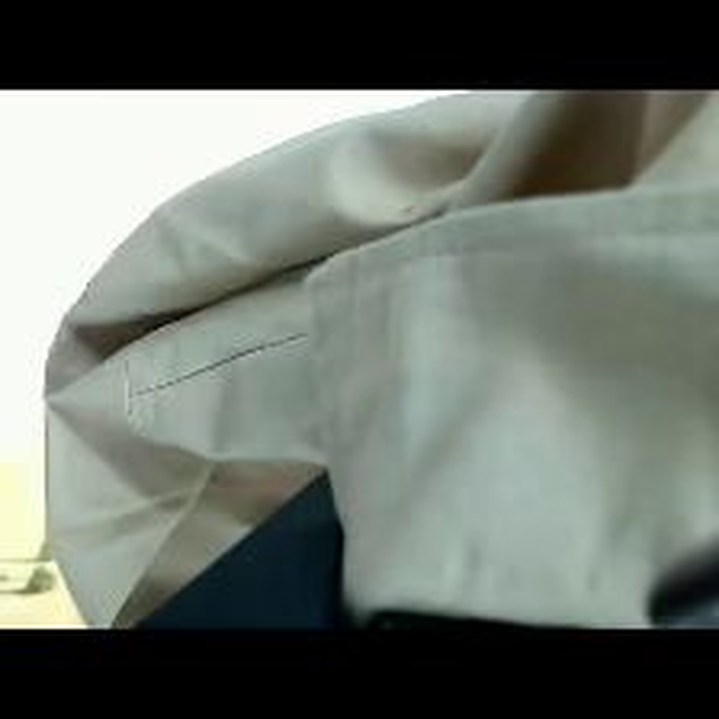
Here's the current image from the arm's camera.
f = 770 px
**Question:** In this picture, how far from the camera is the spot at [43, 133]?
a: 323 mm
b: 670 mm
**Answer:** a: 323 mm

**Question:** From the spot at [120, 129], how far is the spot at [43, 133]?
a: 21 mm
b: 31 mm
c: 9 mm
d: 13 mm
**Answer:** b: 31 mm

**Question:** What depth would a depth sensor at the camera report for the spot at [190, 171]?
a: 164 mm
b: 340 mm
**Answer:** b: 340 mm

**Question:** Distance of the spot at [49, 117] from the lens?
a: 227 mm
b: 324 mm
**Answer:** b: 324 mm

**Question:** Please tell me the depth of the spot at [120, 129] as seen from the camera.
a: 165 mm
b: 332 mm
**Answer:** b: 332 mm

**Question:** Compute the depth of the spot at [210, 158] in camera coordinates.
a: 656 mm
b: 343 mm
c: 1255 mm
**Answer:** b: 343 mm

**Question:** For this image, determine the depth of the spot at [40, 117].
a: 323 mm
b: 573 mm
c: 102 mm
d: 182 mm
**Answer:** a: 323 mm

